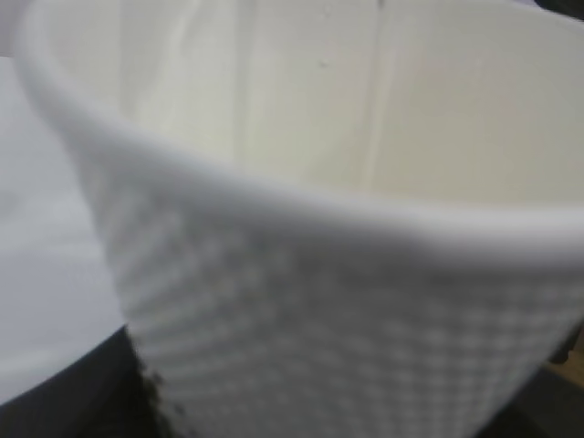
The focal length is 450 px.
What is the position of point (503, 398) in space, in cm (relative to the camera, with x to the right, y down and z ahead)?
(3.3, 3.0, 7.1)

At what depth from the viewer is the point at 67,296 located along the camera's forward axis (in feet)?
0.743

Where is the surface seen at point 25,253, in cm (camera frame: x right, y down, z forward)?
(-14.4, 2.5, 24.1)

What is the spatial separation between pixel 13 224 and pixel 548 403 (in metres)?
0.271

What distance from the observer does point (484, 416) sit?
7.5 cm

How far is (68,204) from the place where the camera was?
278mm

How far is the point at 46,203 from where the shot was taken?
0.275m

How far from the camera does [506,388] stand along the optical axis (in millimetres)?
74

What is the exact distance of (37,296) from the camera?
0.222m

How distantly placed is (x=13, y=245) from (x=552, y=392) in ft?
0.845

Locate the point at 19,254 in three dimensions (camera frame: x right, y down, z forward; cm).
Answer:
(-14.6, 2.5, 23.9)

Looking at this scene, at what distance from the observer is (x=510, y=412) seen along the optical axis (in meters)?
0.067

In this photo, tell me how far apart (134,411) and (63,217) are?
22.2 cm

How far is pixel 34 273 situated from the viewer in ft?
0.763

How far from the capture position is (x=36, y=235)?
0.252 metres

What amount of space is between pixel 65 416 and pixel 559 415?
71mm
